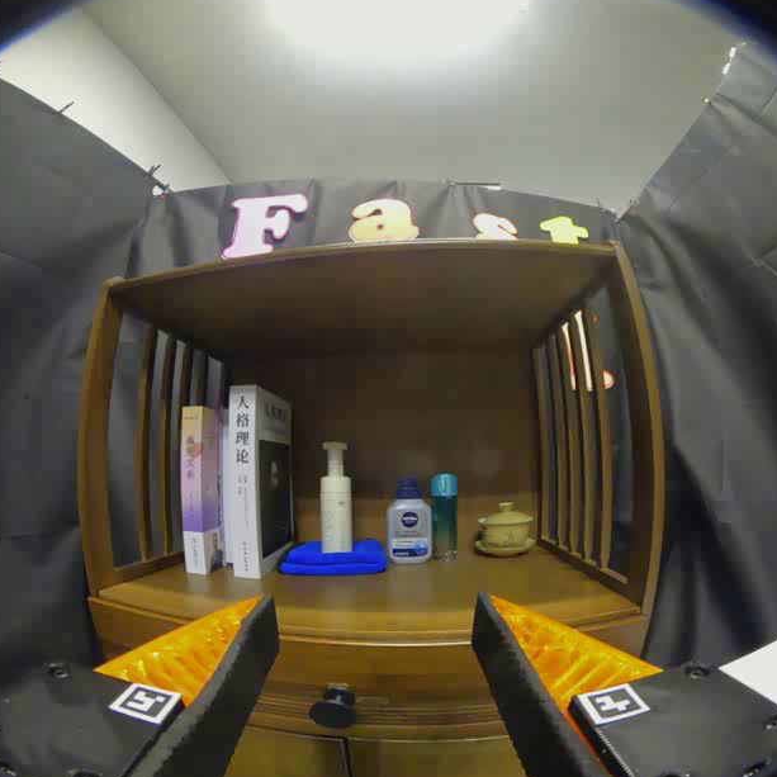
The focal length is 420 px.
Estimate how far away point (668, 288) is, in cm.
109.3
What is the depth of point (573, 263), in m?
0.37
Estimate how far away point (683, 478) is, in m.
0.91
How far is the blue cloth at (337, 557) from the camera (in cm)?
53.5
